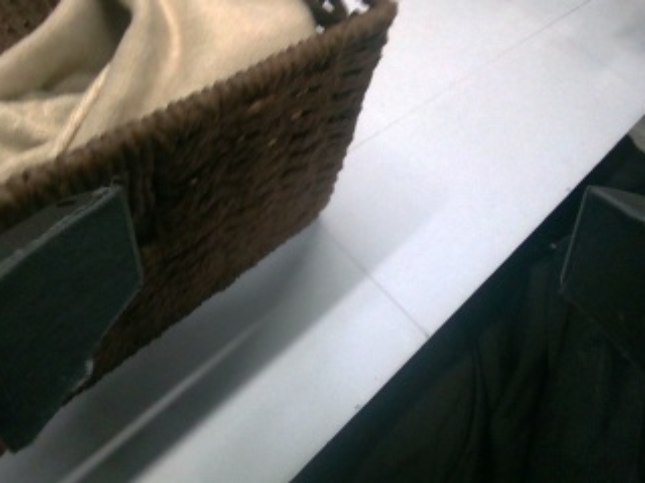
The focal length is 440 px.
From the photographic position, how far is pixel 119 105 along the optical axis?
0.119 metres

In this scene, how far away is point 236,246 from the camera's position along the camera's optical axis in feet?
0.591

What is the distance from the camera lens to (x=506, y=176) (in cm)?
27.8

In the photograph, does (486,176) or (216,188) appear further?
(486,176)

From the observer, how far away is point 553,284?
29.1 centimetres

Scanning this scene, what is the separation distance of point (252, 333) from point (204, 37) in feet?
0.400

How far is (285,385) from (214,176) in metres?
0.102

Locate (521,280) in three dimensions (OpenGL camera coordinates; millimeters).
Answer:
(138, -27, -305)

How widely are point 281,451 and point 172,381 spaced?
53 millimetres

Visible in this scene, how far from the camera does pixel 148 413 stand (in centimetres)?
17.3

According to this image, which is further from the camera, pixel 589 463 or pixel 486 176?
pixel 486 176

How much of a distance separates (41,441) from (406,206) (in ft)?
0.659

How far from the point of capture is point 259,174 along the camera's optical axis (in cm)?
14.8

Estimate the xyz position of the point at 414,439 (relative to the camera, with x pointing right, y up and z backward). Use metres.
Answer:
(0.055, -0.119, -0.261)

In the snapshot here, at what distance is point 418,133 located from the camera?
0.925 ft

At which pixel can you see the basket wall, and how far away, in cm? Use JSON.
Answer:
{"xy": [224, 190], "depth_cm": 13.8}

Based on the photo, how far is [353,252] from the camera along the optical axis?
228 millimetres

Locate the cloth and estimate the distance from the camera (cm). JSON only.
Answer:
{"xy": [23, 99], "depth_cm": 13.9}

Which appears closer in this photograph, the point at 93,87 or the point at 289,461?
the point at 93,87
